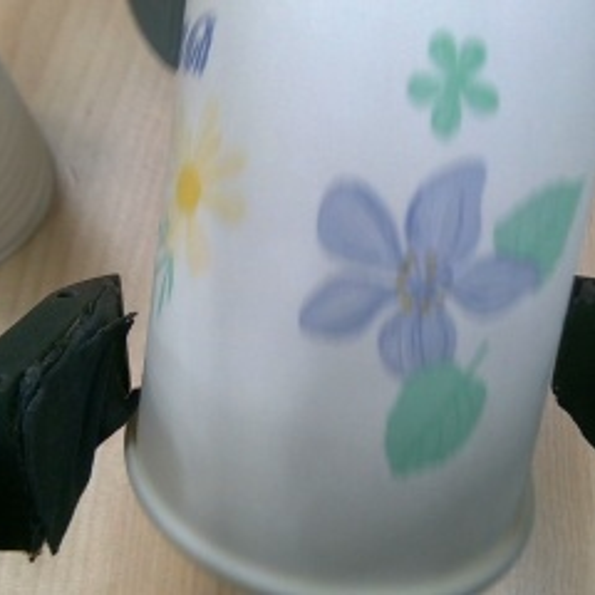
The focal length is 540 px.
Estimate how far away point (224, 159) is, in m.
0.07
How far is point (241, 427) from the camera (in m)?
0.07
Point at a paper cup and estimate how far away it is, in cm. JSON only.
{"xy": [390, 125], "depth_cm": 5.8}
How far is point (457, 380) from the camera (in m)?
0.07
